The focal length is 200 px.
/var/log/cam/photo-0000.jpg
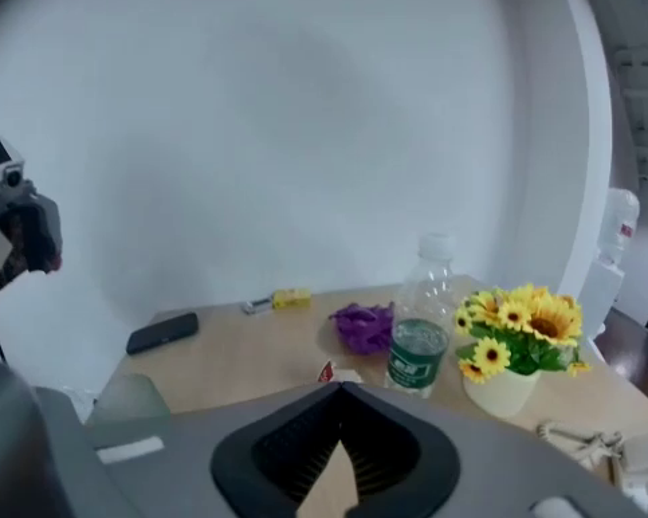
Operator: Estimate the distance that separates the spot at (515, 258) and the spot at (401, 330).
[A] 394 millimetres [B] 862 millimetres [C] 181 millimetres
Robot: B
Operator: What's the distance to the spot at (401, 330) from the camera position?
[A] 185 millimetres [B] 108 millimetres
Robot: A
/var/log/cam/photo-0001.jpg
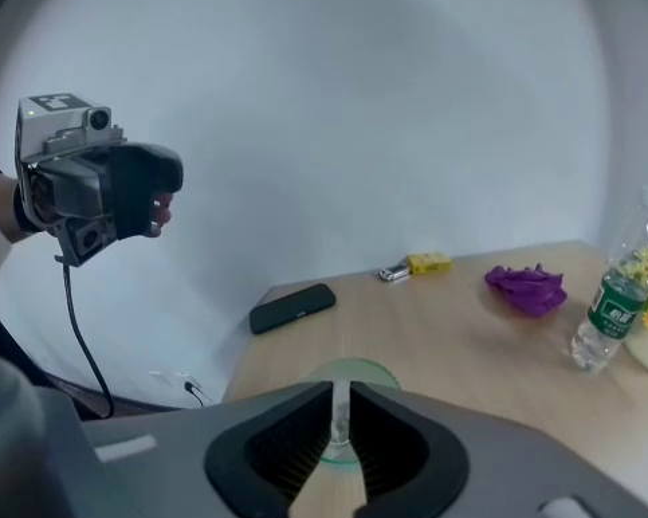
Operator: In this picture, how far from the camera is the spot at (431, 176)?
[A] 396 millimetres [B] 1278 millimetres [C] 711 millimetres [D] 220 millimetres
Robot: A
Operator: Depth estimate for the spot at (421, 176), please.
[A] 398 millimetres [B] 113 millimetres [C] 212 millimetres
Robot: A
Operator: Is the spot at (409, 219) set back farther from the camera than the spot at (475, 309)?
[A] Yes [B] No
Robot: A
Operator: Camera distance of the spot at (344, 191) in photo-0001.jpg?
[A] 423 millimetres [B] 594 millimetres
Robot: A
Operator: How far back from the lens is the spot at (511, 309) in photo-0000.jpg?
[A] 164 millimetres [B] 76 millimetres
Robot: A
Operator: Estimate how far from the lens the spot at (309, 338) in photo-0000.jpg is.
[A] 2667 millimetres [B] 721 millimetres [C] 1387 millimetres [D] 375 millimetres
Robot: D
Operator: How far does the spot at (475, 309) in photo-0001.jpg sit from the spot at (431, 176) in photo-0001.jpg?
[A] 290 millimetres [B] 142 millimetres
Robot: A
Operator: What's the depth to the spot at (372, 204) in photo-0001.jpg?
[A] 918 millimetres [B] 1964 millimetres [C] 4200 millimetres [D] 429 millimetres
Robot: D
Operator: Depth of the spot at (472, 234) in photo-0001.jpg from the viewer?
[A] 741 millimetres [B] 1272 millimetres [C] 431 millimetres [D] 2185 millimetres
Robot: C
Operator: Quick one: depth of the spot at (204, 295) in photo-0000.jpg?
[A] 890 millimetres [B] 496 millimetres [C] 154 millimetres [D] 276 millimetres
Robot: B
